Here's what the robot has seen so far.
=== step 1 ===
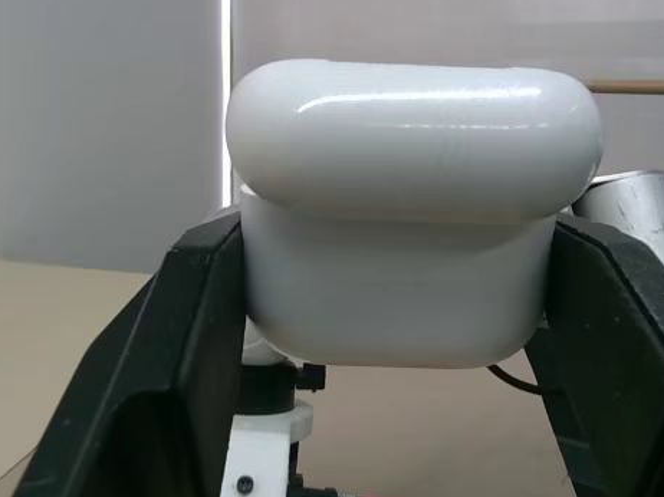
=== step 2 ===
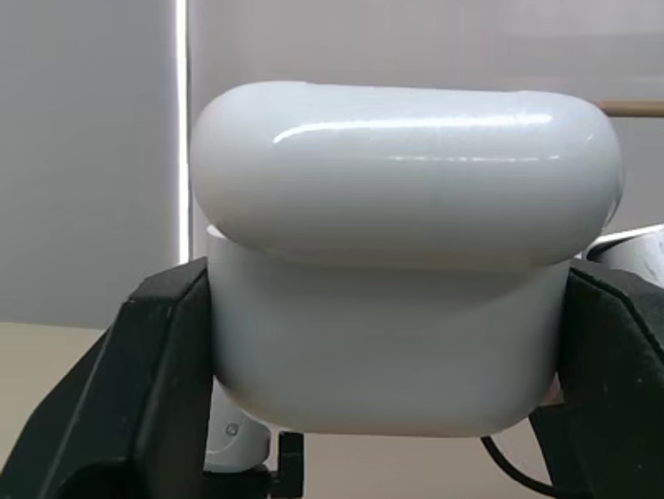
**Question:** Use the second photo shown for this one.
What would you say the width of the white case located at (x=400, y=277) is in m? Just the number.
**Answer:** 0.048

